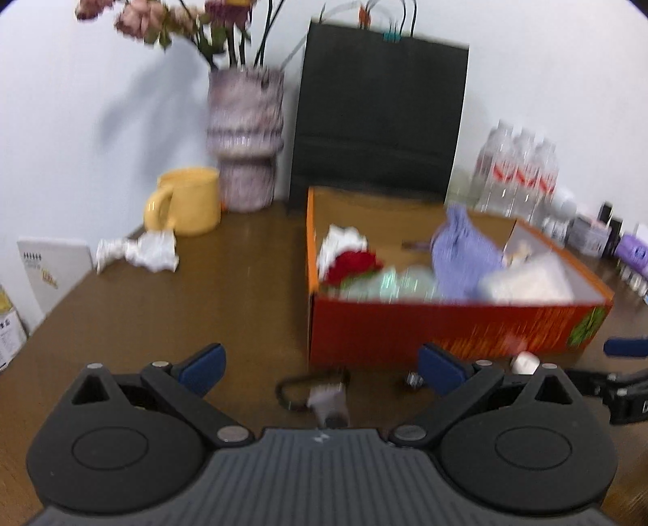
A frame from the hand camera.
(1) Which sits in front relative to the camera, the yellow mug or the red rose @ [352, 264]?
A: the yellow mug B: the red rose
Solution: B
(2) Which is closer: the lilac drawstring pouch, the orange-edged box?
A: the lilac drawstring pouch B: the orange-edged box
Solution: B
(3) The red rose @ [352, 264] — real length?
A: 52 mm B: 25 mm
Solution: A
